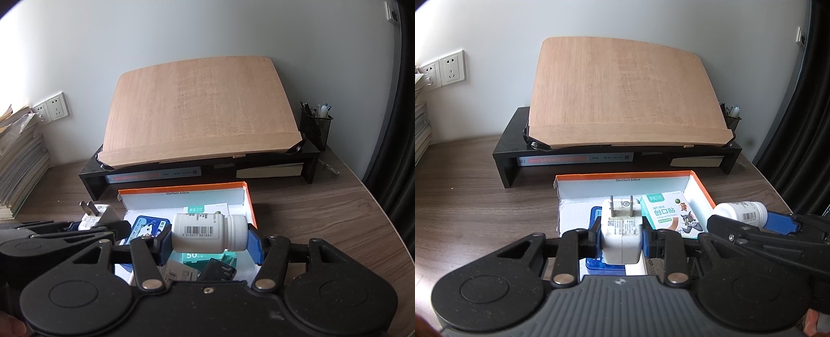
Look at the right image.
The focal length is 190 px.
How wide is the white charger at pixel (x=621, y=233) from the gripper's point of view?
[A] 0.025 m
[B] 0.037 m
A
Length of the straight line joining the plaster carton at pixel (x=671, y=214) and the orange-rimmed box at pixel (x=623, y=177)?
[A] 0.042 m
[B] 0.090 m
B
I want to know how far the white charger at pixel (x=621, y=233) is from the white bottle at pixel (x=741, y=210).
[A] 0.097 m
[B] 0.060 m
A
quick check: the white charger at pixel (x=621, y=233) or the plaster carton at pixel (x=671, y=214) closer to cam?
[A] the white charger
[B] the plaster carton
A
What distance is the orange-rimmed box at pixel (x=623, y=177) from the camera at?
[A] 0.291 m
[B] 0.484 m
A
